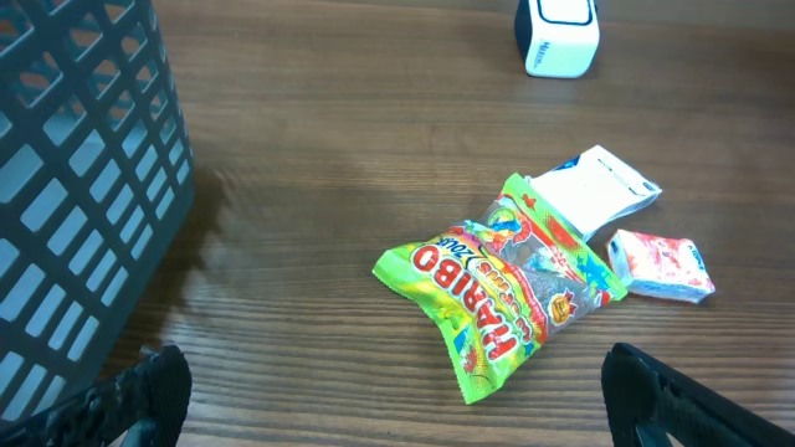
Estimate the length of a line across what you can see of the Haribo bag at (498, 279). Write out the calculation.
Real size ~ 11.3 cm
Edge pixels: (458, 224), (543, 342)
Apparent size = sqrt((543 - 458)**2 + (342 - 224)**2) = 145 px
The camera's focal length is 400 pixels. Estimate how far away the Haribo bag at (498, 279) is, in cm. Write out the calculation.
Distance = focal length * real size / apparent size = 400 * 11.3 / 145 = 31.2 cm
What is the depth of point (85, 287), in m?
0.234
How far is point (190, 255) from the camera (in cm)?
34.1
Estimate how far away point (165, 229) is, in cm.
31.6
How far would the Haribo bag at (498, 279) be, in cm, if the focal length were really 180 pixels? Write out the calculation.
Distance = focal length * real size / apparent size = 180 * 11.3 / 145 = 14.0 cm
